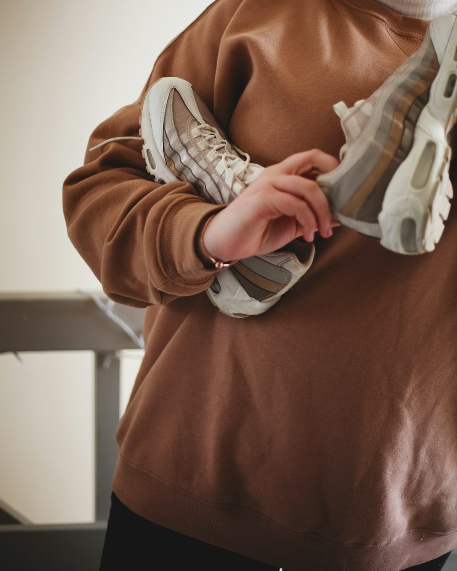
which farther the bracelet vs the point at 168,417:
the point at 168,417
estimated depth of the white shoelace located at 216,150:
0.68 meters
the sneaker located at 217,183 or the metal post farther away:
the metal post
direct distance the bracelet located at 208,256–the sneaker located at 217,183:
0.10 meters
distance camera to the point at 213,53:
0.74 meters
